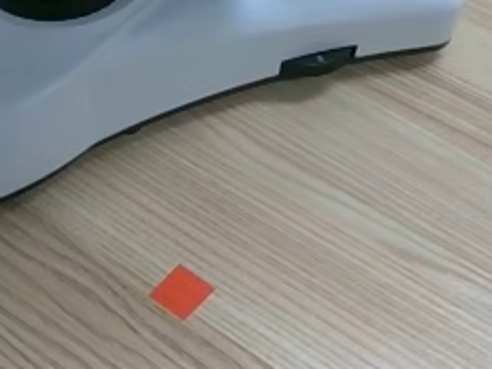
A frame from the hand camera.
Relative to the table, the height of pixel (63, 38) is 0.071 m.
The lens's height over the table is 0.307 m.
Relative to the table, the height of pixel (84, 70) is 0.061 m.
